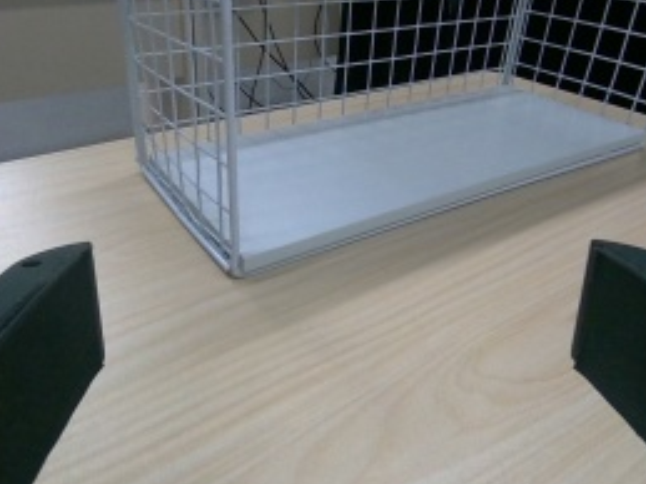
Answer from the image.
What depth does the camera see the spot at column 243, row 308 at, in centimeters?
roughly 27.3 cm
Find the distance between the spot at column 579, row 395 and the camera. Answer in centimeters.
roughly 23.9 cm
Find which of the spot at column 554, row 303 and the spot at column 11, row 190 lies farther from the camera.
the spot at column 11, row 190
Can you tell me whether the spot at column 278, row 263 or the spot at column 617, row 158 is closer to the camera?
the spot at column 278, row 263
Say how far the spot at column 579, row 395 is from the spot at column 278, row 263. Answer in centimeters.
roughly 15.9 cm
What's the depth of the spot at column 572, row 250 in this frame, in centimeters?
roughly 34.0 cm
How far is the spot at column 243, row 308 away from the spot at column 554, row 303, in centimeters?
roughly 16.4 cm
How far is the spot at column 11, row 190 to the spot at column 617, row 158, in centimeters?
roughly 48.2 cm
